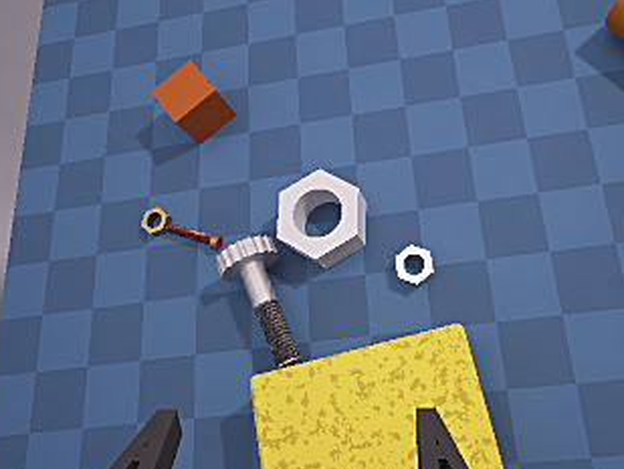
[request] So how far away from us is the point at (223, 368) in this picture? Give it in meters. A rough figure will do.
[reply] 0.29 meters.
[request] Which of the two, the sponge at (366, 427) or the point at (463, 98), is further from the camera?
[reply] The point at (463, 98).
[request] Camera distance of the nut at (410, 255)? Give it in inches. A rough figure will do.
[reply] 11 inches.
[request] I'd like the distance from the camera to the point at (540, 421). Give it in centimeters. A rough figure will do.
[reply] 24 centimeters.
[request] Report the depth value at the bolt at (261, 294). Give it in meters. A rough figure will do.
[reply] 0.27 meters.
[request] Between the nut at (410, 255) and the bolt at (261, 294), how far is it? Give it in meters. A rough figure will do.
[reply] 0.07 meters.
